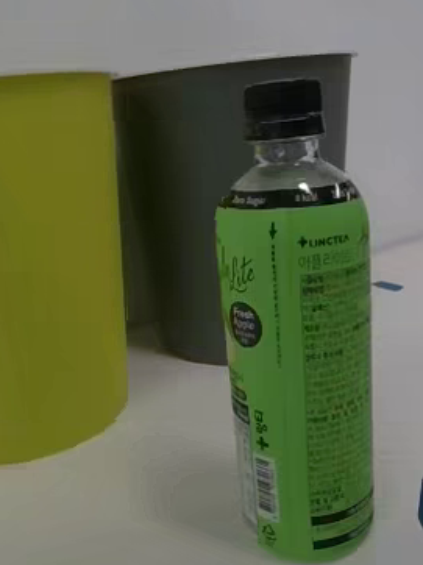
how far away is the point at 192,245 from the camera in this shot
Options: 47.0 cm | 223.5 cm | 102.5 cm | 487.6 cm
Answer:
47.0 cm
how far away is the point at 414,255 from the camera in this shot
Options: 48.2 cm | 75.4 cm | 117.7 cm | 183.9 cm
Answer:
75.4 cm
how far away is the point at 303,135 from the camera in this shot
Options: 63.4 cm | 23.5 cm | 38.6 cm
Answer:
23.5 cm
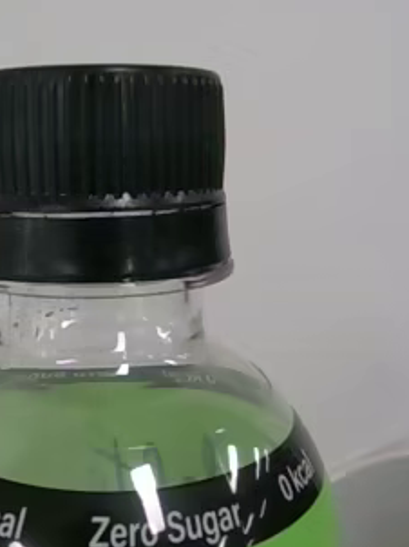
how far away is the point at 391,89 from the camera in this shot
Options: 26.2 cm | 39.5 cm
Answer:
39.5 cm
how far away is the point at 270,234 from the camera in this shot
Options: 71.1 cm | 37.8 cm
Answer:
37.8 cm
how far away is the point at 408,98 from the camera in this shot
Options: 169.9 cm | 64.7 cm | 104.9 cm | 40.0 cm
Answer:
40.0 cm
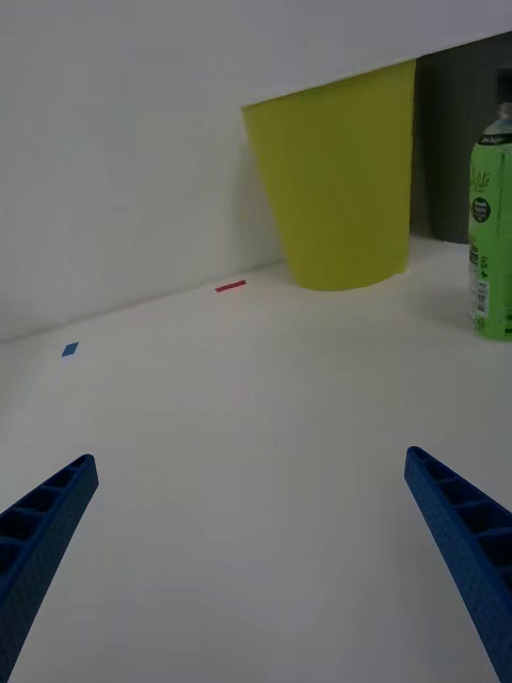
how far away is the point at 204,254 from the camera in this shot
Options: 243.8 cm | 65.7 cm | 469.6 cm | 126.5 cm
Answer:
65.7 cm
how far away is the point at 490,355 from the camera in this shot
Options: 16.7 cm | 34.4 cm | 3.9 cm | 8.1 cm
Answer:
34.4 cm
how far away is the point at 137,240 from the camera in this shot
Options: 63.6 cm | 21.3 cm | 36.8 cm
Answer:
63.6 cm
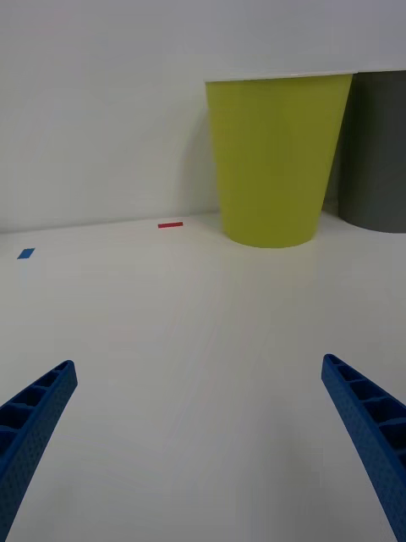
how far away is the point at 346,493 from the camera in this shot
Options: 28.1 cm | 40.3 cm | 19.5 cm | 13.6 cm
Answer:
19.5 cm
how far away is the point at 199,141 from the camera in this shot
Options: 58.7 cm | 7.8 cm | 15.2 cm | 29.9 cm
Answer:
58.7 cm
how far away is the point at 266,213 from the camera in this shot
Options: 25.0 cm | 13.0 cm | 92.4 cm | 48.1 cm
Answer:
48.1 cm
